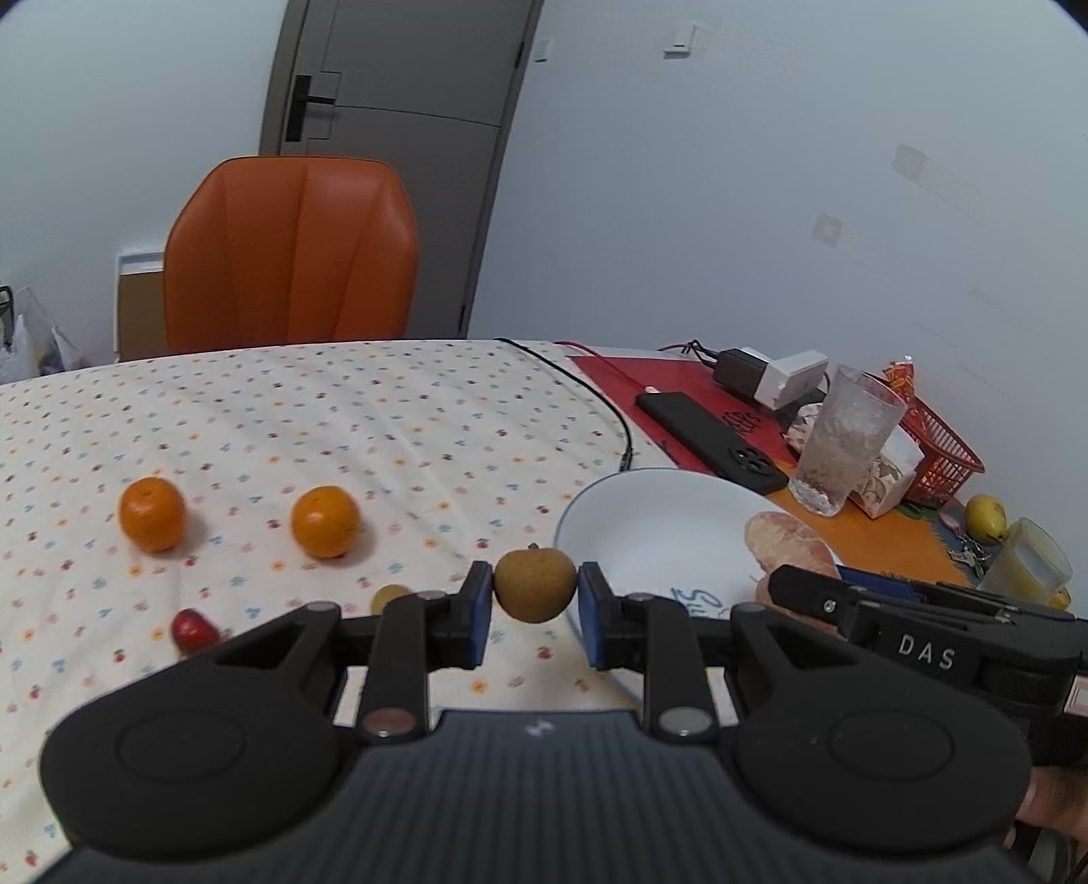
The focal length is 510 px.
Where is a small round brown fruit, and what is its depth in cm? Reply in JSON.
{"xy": [533, 583], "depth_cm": 14.6}
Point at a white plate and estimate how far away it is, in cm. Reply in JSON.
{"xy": [638, 524], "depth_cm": 32.0}
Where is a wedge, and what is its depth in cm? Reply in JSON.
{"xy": [789, 545], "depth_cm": 21.8}
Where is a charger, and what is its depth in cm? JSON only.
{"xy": [769, 373], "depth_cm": 54.5}
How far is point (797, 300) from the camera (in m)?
0.790
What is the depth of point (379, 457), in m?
0.345
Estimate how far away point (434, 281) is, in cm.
189.4
